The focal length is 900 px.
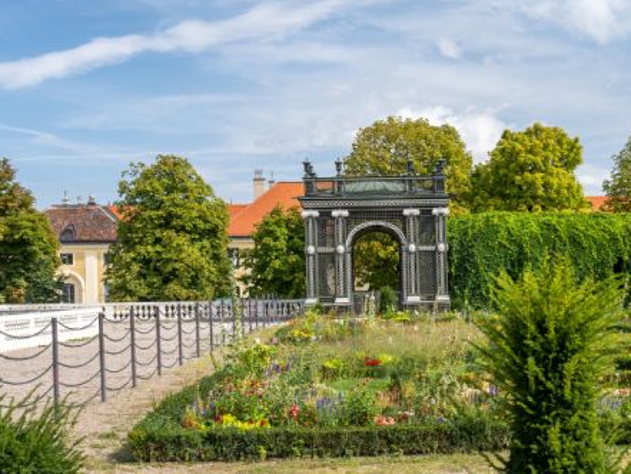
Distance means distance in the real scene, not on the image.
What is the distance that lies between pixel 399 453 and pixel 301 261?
3339 cm

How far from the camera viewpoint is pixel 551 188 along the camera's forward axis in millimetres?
43656

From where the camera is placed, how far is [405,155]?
49264 mm

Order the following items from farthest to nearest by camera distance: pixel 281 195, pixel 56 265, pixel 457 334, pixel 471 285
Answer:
pixel 281 195
pixel 56 265
pixel 471 285
pixel 457 334

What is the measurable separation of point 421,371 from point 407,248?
22056mm

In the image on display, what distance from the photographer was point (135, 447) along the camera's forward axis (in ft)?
32.6

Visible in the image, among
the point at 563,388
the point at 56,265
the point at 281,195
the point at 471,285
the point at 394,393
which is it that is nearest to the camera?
the point at 563,388

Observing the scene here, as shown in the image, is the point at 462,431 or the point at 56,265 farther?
the point at 56,265

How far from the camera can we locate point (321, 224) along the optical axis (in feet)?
119

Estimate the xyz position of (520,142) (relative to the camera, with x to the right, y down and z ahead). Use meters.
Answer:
(10.23, -4.77, 44.37)

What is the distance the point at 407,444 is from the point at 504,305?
4.99 metres

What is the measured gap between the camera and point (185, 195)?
43172 millimetres

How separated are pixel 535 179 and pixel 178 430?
3590 cm

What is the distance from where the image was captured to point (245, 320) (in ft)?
108

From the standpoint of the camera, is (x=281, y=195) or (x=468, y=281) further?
(x=281, y=195)

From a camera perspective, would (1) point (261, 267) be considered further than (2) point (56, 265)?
No

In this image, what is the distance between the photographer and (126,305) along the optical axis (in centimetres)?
3793

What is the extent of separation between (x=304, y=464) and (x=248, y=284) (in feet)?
127

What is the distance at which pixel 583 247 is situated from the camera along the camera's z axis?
3386cm

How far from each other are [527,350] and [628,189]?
1713 inches

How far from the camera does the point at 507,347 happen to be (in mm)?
4982

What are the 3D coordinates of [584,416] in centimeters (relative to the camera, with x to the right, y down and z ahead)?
(149, 99, 478)

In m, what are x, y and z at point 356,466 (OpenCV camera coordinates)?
(0.42, 2.38, 9.22)
